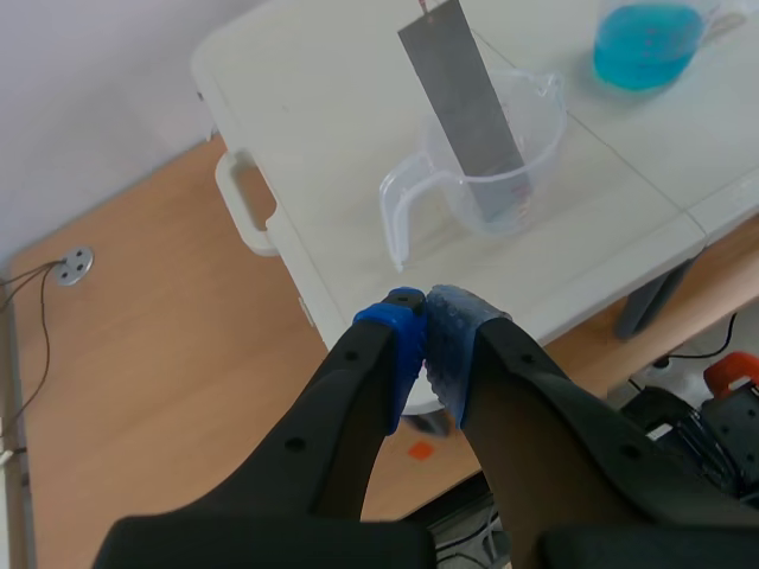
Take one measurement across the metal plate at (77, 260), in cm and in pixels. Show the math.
True size: about 7.3 cm
Opposite edges: (59, 284), (88, 248)
Apparent size = sqrt((88 - 59)^2 + (284 - 248)^2) = 46 px
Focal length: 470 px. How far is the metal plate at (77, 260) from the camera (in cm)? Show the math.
Depth = focal length * true size / apparent size = 470 * 7.3 / 46 = 74.6 cm
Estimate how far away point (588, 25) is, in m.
0.429
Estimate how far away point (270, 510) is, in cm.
5.8
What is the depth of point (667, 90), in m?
0.377
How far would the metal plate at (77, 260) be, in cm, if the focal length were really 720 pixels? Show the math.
Depth = focal length * true size / apparent size = 720 * 7.3 / 46 = 114.3 cm
